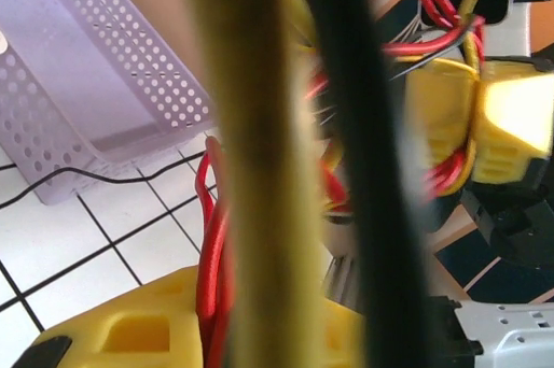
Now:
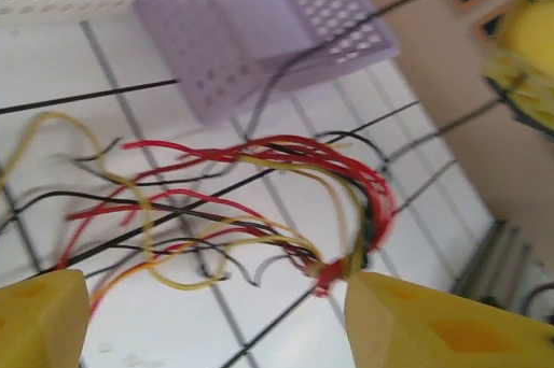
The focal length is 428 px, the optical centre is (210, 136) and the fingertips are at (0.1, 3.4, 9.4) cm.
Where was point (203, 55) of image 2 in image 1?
[37, 138]
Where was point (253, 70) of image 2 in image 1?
[86, 146]
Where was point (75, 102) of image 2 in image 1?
out of view
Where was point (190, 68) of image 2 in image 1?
[26, 151]
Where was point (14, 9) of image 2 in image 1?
out of view
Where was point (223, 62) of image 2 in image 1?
[57, 143]
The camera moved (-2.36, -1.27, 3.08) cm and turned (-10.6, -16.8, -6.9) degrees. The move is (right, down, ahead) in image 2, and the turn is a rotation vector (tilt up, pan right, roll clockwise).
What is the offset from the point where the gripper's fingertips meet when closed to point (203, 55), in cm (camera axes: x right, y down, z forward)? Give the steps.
Match in image 1: (37, 138)
Lens distortion: small
Corrected for the turn = (37, 138) rotated by (10.6, 16.8, 6.9) degrees = (175, 48)
Parallax in x = 175 − 203 = -28 px
Pixels from centre = 175 − 210 = -35 px
Depth = (focal length × move right − pixels from centre × move ahead) ÷ parallax = (428 × (-2.36) − (-35) × 3.08) ÷ (-28) = (-1010.08 − (-107.8)) ÷ (-28) = -902.28 ÷ (-28) = 32.2 cm
Right of the camera = (x − centre x) × depth ÷ focal length = (203 − 210) × 32.2 ÷ 428 = -0.5 cm
Down from the camera = (y − centre y) × depth ÷ focal length = (55 − 136) × 32.2 ÷ 428 = -6.1 cm
From the fingertips = (right, down, depth) − fingertips = (-0.5, -6.1, 32.2) − (0.1, 3.4, 9.4) = (-0.6, -9.5, 22.8) cm
Would closing now pinch that exact spot? no
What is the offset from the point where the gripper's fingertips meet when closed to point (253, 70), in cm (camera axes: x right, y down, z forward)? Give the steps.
Match in image 1: (86, 146)
Lens distortion: small
Corrected for the turn = (86, 146) rotated by (10.6, 16.8, 6.9) degrees = (218, 60)
Parallax in x = 218 − 253 = -35 px
Pixels from centre = 218 − 210 = 8 px
Depth = (focal length × move right − pixels from centre × move ahead) ÷ parallax = (428 × (-2.36) − 8 × 3.08) ÷ (-35) = (-1010.08 − 24.64) ÷ (-35) = -1034.72 ÷ (-35) = 29.6 cm
Right of the camera = (x − centre x) × depth ÷ focal length = (253 − 210) × 29.6 ÷ 428 = 3.0 cm
Down from the camera = (y − centre y) × depth ÷ focal length = (70 − 136) × 29.6 ÷ 428 = -4.6 cm
From the fingertips = (right, down, depth) − fingertips = (3.0, -4.6, 29.6) − (0.1, 3.4, 9.4) = (2.9, -8.0, 20.2) cm
Would closing now pinch that exact spot? no
